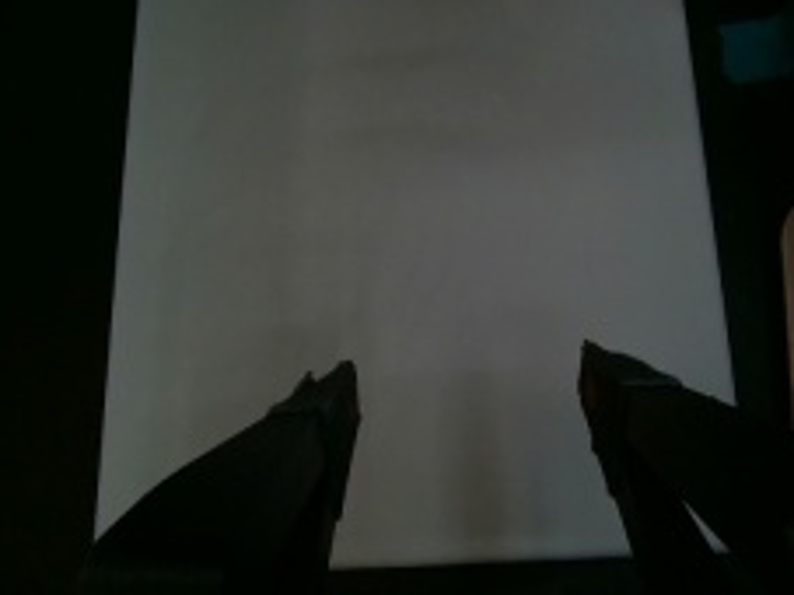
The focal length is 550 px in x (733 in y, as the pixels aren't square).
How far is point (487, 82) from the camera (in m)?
0.250
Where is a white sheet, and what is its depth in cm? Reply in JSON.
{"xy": [414, 152], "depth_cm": 24.7}
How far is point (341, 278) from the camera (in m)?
0.238
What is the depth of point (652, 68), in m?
0.244
